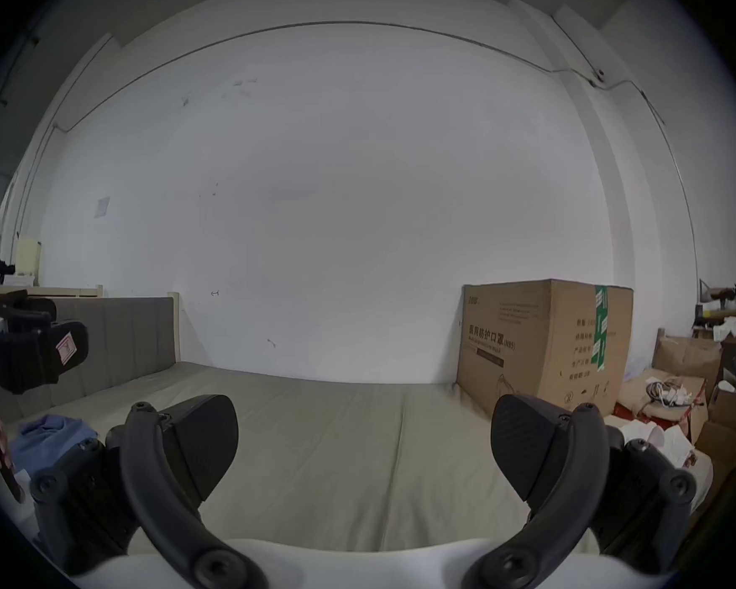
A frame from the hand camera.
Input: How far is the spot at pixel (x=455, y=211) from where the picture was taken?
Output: 111.5 centimeters.
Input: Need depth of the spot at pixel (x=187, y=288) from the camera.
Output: 104.4 centimeters.
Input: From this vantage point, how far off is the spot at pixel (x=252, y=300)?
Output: 106.9 centimeters.
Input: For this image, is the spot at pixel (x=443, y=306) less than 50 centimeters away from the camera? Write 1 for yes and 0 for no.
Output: 0
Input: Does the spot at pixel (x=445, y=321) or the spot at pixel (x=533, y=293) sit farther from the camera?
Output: The spot at pixel (x=445, y=321).
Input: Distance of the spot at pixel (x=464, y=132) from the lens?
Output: 111.0 centimeters.
